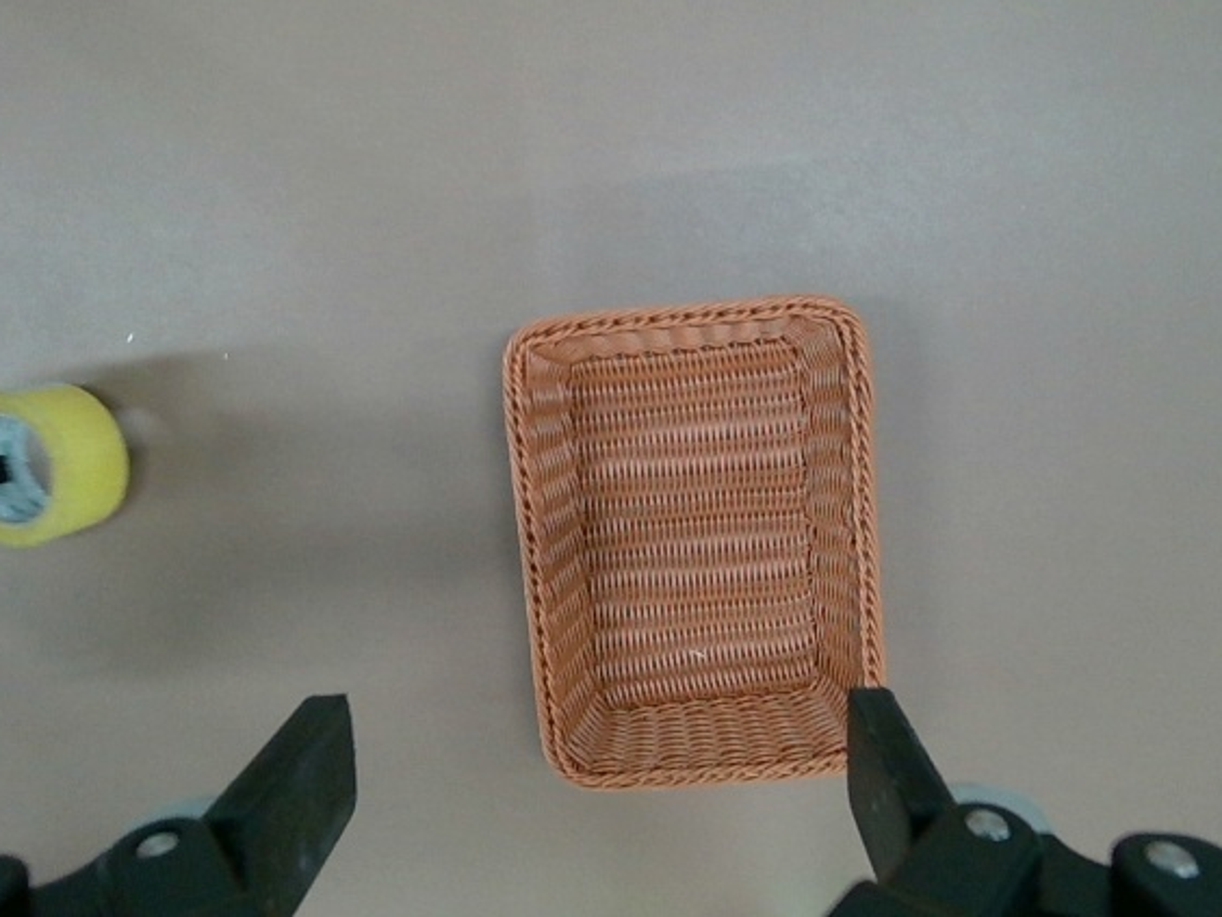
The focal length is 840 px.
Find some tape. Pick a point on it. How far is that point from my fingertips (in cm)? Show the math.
Where the fingertips would meet: pixel (602, 705), depth ≈ 16.4 cm
Tape: pixel (55, 462), depth ≈ 55.6 cm
Forward = object depth - fingertip depth = 55.6 - 16.4 = 39.2 cm
Right of the fingertips ≈ -39.3 cm
Down from the fingertips ≈ -1.8 cm
Straight-line distance = √(forward² + right² + down²) = √(39.2² + (-39.3)² + (-1.8)²) = 55.5 cm
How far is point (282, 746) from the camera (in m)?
0.129
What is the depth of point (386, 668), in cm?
66.0
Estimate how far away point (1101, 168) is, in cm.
58.6
